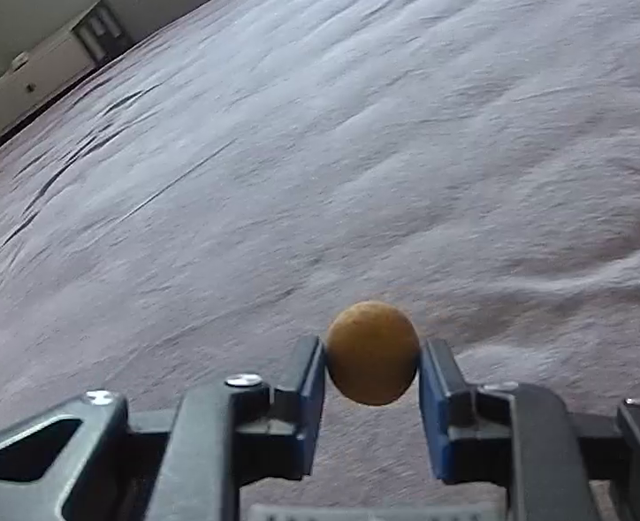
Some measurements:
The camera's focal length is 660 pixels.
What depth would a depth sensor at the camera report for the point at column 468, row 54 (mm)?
604 mm

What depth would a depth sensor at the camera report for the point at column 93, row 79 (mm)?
1670 mm

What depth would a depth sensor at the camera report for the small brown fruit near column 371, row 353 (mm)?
141 mm

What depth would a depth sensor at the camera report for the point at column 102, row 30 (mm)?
2116 mm

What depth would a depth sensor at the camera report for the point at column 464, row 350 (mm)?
356 mm

